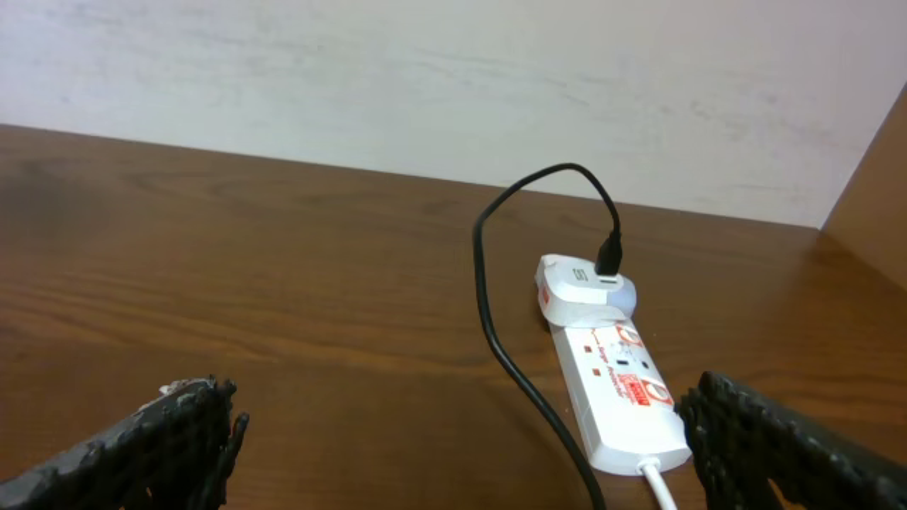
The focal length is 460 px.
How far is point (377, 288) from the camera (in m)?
0.40
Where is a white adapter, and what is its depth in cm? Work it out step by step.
Position in the image: (587, 299)
Edges: (539, 291), (635, 291)
Apparent size = 635 - 539 = 96 px
Actual size ≈ 7.2 cm
Distance from the camera = focal length · actual size / apparent size = 460 · 7.2 / 96 = 34.5 cm
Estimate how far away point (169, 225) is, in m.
0.44
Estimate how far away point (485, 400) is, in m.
0.30
